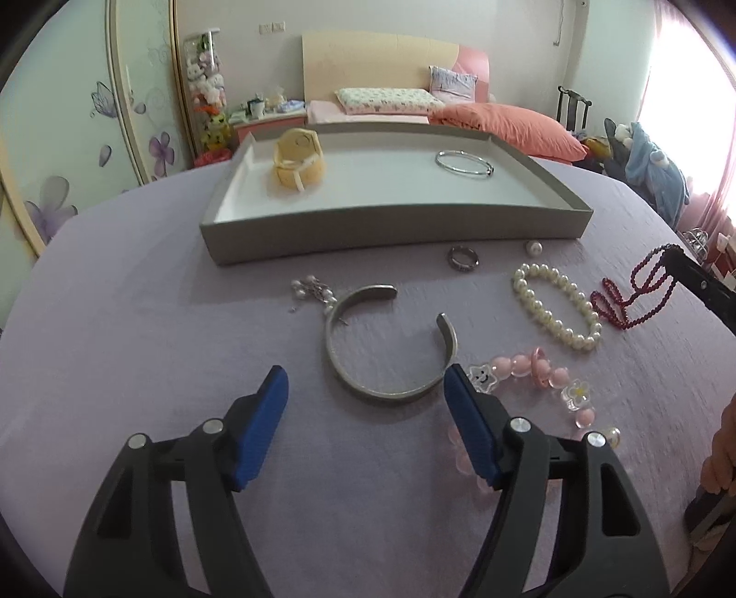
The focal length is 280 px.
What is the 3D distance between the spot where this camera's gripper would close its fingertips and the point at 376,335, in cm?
2.4

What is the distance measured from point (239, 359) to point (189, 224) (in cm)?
15.5

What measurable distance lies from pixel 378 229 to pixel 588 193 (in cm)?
38.1

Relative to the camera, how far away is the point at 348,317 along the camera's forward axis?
0.154 metres

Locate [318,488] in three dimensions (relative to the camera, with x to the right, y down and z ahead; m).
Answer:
(-0.020, 0.078, 0.097)

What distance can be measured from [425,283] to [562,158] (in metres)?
1.441

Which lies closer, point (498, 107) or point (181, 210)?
point (181, 210)

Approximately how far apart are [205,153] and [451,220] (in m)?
1.992

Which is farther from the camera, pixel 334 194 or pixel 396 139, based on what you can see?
pixel 396 139

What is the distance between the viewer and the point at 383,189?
0.805ft

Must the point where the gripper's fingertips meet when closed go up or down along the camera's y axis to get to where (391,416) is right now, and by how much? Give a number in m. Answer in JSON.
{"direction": "down", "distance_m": 0.018}

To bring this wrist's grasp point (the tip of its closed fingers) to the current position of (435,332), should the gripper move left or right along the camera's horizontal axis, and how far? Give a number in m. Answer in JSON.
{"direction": "right", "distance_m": 0.038}

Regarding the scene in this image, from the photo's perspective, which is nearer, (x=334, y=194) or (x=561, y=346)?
(x=561, y=346)

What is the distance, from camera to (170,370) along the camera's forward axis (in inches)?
4.93

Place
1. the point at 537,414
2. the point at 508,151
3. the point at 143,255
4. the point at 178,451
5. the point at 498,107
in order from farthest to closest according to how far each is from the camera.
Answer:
the point at 498,107
the point at 508,151
the point at 143,255
the point at 537,414
the point at 178,451

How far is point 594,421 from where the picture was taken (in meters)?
0.111

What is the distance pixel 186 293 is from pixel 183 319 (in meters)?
0.023

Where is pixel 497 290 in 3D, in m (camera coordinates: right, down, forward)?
(0.086, -0.006, 0.171)

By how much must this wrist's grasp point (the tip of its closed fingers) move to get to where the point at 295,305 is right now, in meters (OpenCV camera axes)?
(-0.041, -0.031, 0.027)

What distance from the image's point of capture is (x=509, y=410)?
120 millimetres

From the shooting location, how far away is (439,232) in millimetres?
188

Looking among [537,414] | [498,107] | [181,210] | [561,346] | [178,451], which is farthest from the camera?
[498,107]

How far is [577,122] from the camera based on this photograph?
5.498 feet

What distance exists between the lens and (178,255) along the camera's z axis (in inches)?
7.22

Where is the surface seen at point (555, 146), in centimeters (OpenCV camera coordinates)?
(89.3, -72.4, 97.0)

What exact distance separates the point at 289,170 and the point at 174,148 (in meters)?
1.811

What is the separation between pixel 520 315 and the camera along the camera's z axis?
15.9 centimetres
